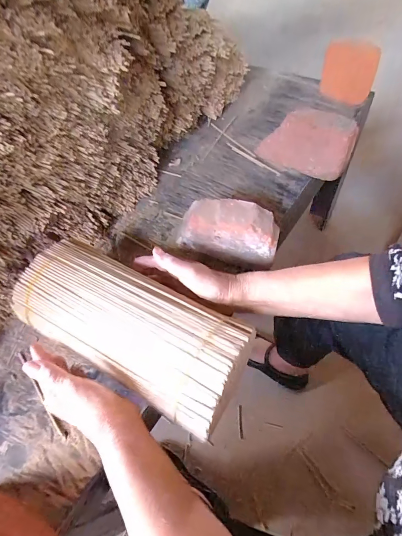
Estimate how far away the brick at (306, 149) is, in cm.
62.0
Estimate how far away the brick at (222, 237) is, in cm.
51.7
